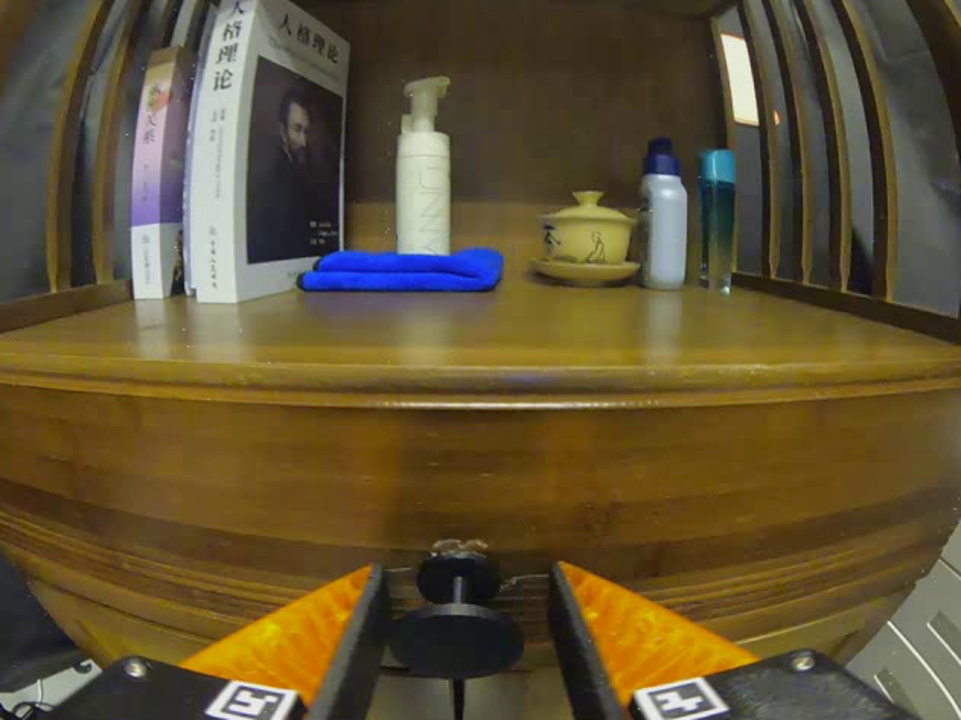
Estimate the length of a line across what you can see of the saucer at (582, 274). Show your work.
True size ~ 7.4 cm
Edge pixels: (538, 271), (633, 274)
Size in the image = sqrt((633 - 538)**2 + (274 - 271)**2) = 95 px
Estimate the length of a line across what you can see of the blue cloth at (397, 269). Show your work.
True size ~ 13.5 cm
Edge pixels: (314, 269), (501, 269)
Size in the image = 501 - 314 = 187 px
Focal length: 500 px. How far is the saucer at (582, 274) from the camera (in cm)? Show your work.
Distance = focal length * true size / size in the image = 500 * 7.4 / 95 = 38.9 cm
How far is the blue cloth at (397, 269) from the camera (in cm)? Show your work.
Distance = focal length * true size / size in the image = 500 * 13.5 / 187 = 36.1 cm
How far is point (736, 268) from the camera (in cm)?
43.6
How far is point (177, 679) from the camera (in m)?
0.06
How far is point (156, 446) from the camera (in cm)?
14.8
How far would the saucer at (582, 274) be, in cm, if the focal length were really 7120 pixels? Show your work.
Distance = focal length * true size / size in the image = 7120 * 7.4 / 95 = 554.6 cm
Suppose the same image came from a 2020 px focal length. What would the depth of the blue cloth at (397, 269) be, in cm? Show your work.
Distance = focal length * true size / size in the image = 2020 * 13.5 / 187 = 145.8 cm
